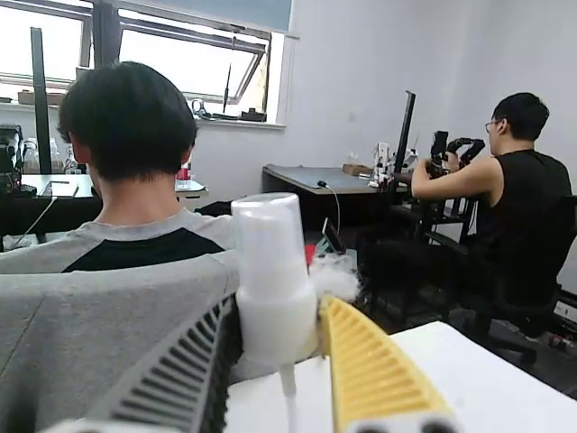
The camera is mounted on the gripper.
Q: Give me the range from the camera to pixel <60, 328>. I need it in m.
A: 0.43 metres
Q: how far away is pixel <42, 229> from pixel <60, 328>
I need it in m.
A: 0.54 metres
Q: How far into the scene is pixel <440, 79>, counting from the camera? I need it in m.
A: 2.89 metres
